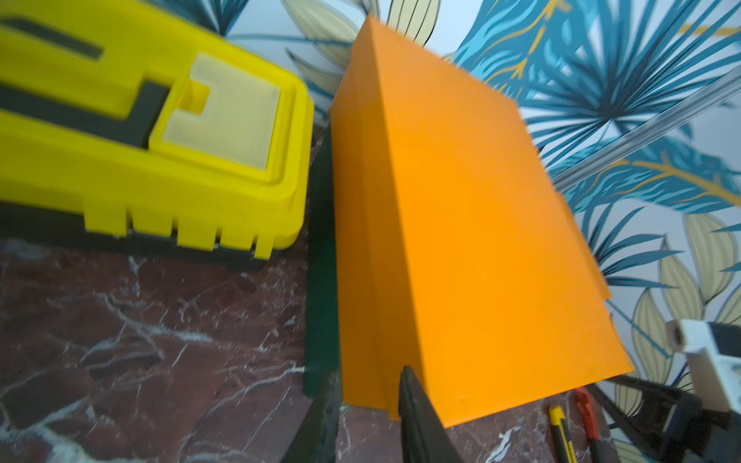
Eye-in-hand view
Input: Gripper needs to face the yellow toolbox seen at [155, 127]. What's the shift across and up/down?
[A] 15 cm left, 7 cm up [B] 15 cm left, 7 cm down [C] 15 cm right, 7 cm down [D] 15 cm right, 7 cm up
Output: A
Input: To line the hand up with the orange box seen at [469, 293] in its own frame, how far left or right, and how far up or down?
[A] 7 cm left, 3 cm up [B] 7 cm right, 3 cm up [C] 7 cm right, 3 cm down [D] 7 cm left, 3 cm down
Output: C
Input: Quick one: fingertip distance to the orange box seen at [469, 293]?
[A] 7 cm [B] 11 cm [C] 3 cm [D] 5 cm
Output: B
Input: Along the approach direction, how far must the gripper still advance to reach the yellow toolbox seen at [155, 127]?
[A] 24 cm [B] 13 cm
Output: B
